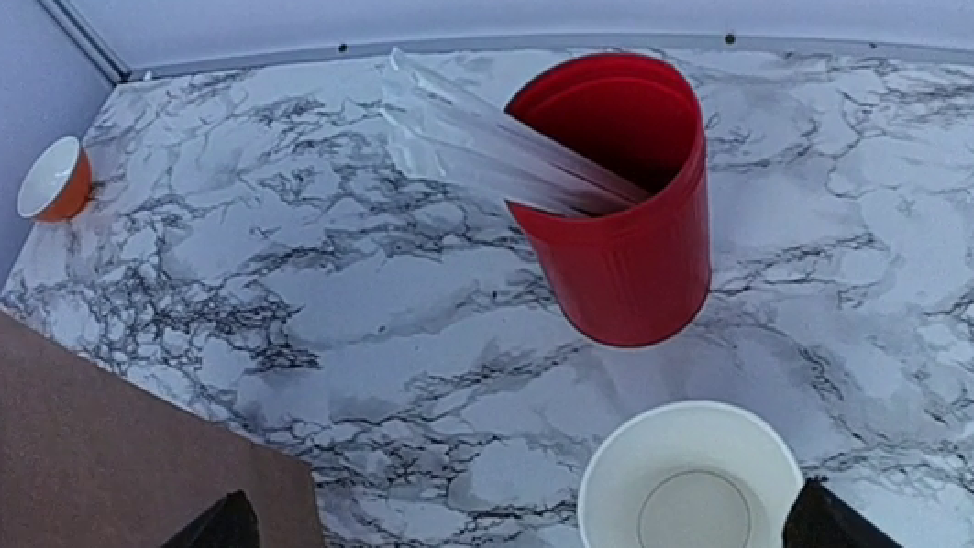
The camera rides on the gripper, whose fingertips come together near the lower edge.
Prompt: How far to go forward till I'm level with the red cup at 628,272?
[A] 205 millimetres [B] 1477 millimetres [C] 395 millimetres [D] 764 millimetres
Response: [A]

Prompt: Check whether the end effector's approach axis comes within 50 millimetres of the red cup at 628,272.
[A] No [B] Yes
Response: [A]

